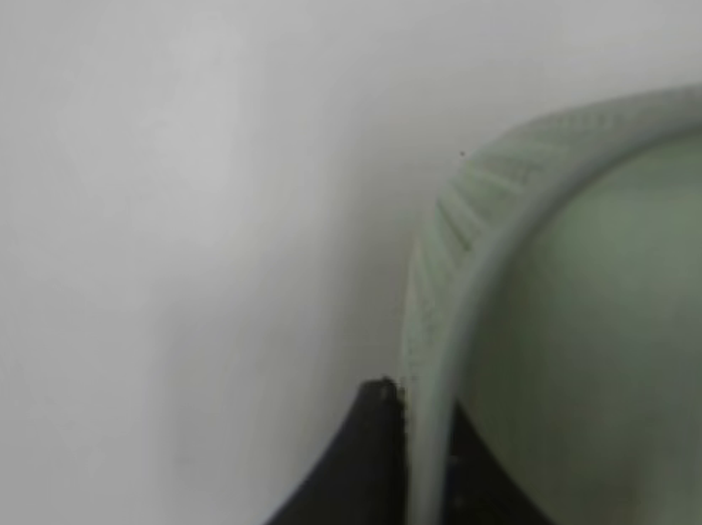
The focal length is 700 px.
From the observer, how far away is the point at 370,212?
0.201m

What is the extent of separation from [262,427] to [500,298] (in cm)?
8.6

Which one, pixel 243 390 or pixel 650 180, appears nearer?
pixel 650 180

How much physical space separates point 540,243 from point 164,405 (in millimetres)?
120

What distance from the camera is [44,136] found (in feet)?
0.657

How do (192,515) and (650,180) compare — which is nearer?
(650,180)

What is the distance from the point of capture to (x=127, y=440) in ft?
0.703

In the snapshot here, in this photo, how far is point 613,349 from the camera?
17.6cm

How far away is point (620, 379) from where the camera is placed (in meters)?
0.178

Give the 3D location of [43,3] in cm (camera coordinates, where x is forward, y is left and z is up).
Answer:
(19.4, 8.3, 7.0)

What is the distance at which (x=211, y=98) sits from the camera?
19.7 cm

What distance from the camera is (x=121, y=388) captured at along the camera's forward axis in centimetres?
21.2

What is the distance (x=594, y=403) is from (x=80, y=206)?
151 millimetres

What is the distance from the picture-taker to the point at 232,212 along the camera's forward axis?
0.664 ft

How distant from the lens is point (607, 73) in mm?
193

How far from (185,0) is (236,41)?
0.67 inches

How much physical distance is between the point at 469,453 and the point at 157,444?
0.478 ft

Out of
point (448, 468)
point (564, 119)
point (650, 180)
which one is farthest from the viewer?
point (564, 119)

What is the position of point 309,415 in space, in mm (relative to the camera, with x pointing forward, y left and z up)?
(212, 13, -46)

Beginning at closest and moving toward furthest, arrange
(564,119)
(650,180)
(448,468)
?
1. (448,468)
2. (650,180)
3. (564,119)

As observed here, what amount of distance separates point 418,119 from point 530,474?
3.99 inches

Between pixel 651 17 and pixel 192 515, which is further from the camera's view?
pixel 192 515

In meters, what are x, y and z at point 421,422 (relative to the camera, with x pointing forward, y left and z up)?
(0.102, -0.010, -0.023)
